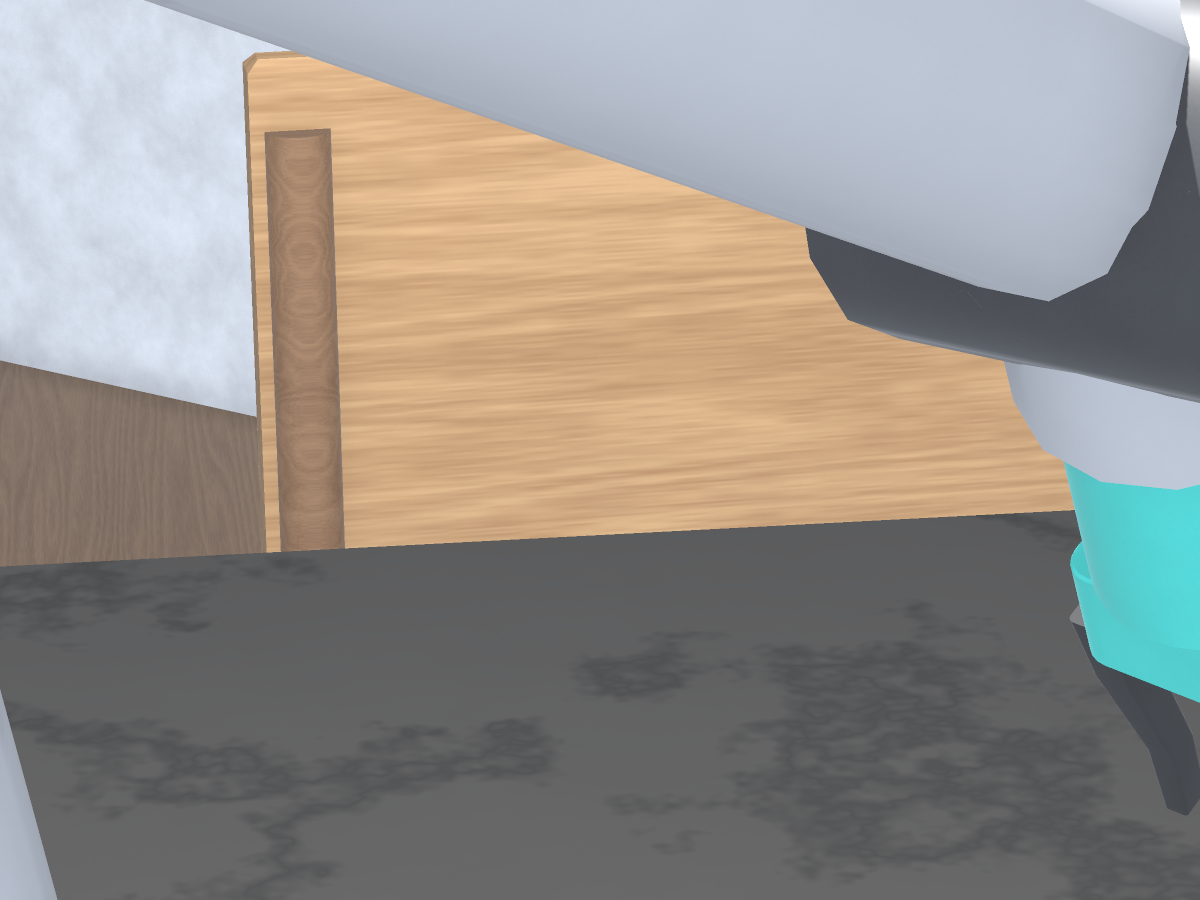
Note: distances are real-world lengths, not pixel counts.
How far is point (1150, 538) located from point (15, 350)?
3260 mm

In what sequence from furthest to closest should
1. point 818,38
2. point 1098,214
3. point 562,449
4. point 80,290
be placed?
point 80,290 → point 562,449 → point 1098,214 → point 818,38

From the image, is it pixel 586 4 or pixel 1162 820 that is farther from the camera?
pixel 1162 820

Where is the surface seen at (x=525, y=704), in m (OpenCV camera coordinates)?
(-0.025, 0.087, 1.487)

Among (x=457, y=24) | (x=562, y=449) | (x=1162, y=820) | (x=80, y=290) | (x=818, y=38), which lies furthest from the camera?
(x=80, y=290)

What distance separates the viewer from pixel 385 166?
71.97 inches

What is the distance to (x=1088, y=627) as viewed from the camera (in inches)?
43.95

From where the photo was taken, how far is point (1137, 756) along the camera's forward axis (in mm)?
1437

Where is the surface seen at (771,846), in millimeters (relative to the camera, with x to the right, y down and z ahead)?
(54, 125, 1372)

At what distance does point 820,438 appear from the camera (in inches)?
74.86

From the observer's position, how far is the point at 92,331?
415.9 centimetres

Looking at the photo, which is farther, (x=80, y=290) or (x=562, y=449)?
(x=80, y=290)

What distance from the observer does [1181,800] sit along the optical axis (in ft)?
3.88

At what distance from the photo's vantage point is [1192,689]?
1.10m

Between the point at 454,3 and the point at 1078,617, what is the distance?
425mm

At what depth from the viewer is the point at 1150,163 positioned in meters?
0.93

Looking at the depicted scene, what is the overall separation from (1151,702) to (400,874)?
294 millimetres

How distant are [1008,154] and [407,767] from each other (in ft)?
1.93

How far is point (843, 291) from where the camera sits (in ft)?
3.30

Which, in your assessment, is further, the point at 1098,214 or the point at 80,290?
the point at 80,290

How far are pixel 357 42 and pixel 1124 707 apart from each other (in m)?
0.45

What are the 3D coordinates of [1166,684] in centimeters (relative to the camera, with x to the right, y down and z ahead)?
(14.5, 6.0, 111.2)

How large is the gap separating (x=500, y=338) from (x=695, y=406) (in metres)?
0.09
